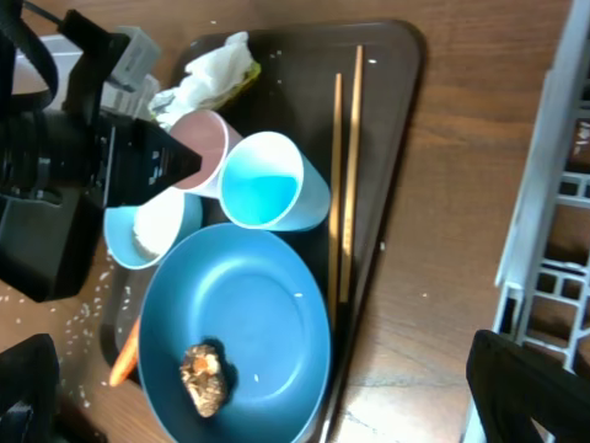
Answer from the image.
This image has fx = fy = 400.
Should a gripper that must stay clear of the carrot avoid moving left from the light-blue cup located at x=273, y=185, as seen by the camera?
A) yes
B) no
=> A) yes
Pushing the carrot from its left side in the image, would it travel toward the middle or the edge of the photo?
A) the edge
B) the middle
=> B) the middle
